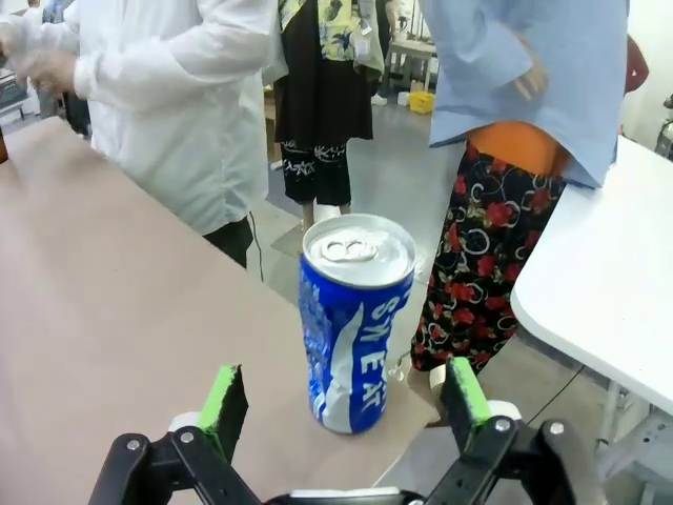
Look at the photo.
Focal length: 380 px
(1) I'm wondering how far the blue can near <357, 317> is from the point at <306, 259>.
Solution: 3.3 centimetres.
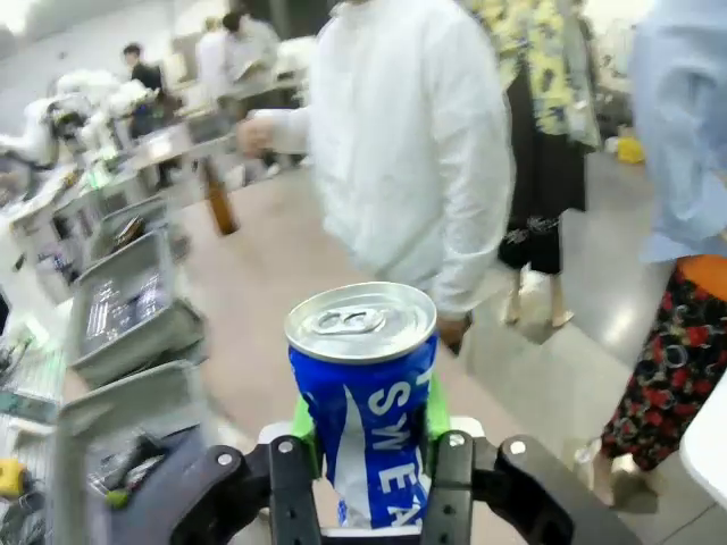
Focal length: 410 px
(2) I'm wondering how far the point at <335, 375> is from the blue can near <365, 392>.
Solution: 0.9 centimetres.
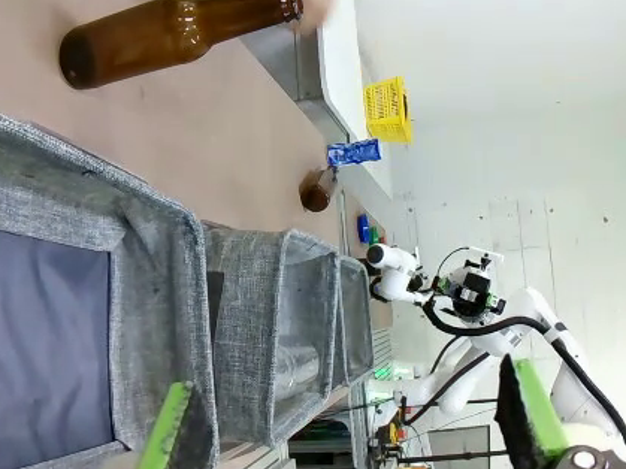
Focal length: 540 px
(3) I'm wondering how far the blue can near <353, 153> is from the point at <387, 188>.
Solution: 178.3 centimetres.
